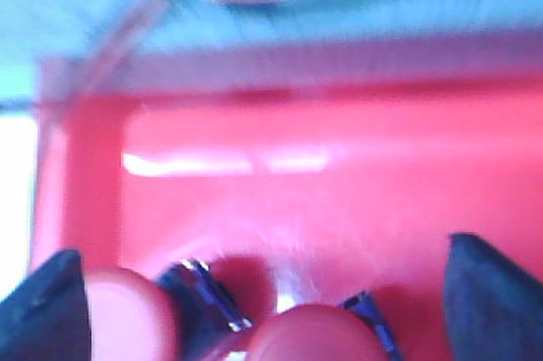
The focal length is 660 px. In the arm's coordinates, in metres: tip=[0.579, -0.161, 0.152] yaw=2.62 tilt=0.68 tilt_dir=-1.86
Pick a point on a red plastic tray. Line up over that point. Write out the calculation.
Red plastic tray: at (342, 189)
Where the gripper would land: (317, 302)
Offset right in the picture: about 0.002 m
Offset up in the picture: about 0.041 m
Picture right, in the arm's axes = (cos(yaw), sin(yaw)) = (cos(2.62), sin(2.62)) = (-0.867, 0.498)
Picture up, in the arm's axes = (-sin(yaw), cos(yaw)) = (-0.498, -0.867)
Move = offset right * picture right + offset up * picture up = 0.002 * (-0.867, 0.498) + 0.041 * (-0.498, -0.867) = (-0.022, -0.035) m
Goal = tip + move = (0.579, -0.161) + (-0.022, -0.035) = (0.557, -0.196) m
Length of the move = sqrt((-0.022)^2 + (-0.035)^2) = 0.041 m
Lined up to begin with (within 0.02 m)? 0.041 >= 0.02, so no
